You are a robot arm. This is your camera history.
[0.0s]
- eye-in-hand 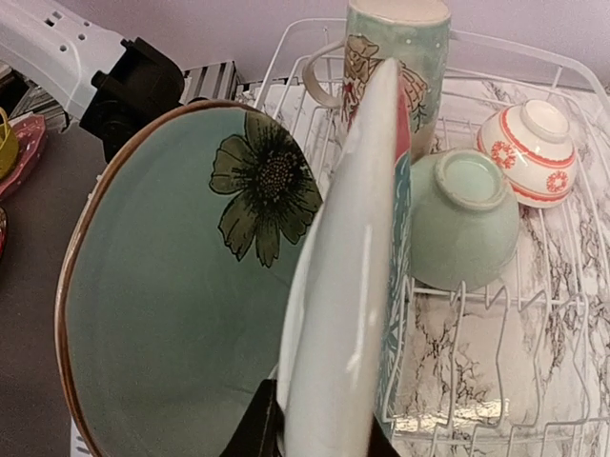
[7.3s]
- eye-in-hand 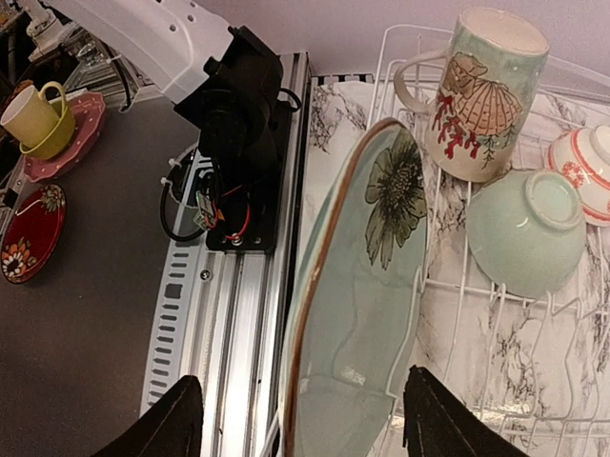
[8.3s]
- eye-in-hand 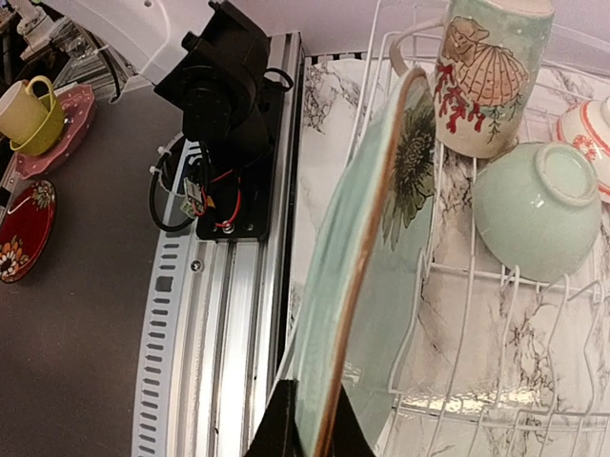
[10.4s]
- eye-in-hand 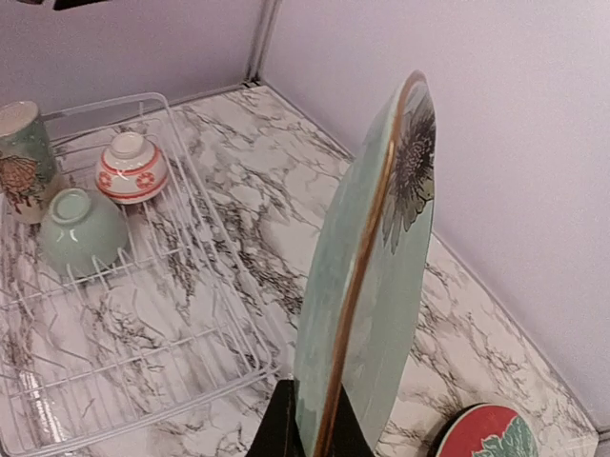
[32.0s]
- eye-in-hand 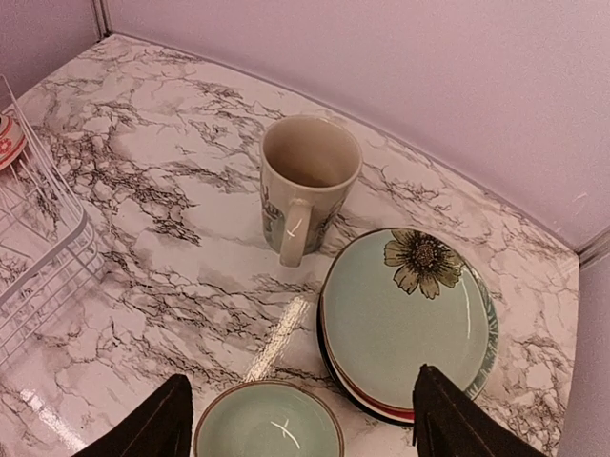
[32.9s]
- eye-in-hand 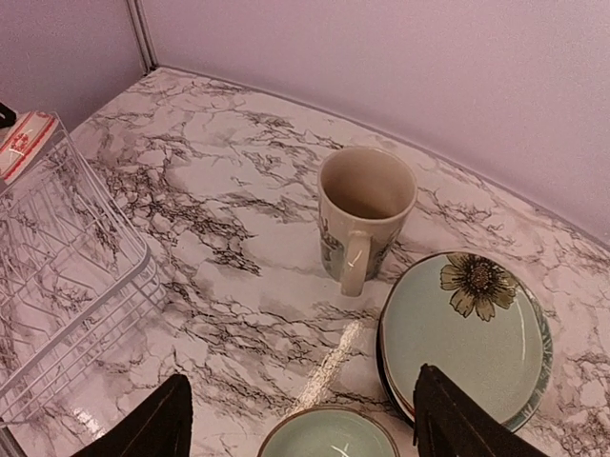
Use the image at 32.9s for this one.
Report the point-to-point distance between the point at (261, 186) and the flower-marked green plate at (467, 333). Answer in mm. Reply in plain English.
My estimate is 330mm.
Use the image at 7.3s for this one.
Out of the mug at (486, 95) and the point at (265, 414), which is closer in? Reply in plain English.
The mug at (486, 95) is nearer.
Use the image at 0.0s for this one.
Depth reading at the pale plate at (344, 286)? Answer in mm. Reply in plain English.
The depth is 67mm.
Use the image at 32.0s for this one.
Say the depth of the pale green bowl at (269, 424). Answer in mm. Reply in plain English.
The depth is 252mm.
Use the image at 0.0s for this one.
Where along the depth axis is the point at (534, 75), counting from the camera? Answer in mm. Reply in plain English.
About 412mm from the camera.
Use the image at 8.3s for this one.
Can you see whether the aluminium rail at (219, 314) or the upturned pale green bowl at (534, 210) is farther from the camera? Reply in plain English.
The aluminium rail sits farther back.
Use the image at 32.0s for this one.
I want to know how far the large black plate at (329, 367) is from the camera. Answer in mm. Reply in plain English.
Roughly 282mm.
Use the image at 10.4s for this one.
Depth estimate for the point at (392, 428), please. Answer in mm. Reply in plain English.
Roughly 341mm.
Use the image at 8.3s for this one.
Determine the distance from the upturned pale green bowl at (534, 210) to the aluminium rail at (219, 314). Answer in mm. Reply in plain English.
I get 256mm.
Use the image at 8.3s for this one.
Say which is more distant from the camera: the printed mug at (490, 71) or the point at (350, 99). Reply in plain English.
Farther: the point at (350, 99)
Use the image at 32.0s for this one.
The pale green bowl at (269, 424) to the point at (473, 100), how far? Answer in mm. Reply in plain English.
That's roughly 486mm.
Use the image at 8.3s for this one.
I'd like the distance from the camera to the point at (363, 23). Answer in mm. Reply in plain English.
Estimated at 388mm.
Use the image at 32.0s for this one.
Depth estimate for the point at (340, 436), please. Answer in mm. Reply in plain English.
Around 228mm.
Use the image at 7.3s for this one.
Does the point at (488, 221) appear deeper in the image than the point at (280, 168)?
No
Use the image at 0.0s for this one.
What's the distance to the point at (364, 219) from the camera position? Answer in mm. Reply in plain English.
The depth is 71mm.
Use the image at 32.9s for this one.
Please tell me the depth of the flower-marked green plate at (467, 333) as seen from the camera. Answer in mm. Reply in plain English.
It's roughly 307mm from the lens.
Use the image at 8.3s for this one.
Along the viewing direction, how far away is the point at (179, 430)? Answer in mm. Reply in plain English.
Roughly 230mm from the viewpoint.
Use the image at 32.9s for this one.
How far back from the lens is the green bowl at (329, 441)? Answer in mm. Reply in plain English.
That's 250mm.
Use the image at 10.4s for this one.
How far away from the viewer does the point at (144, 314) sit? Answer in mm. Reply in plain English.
Somewhere near 347mm.
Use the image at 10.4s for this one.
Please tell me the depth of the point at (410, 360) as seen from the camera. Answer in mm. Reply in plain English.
The point at (410, 360) sits about 405mm away.
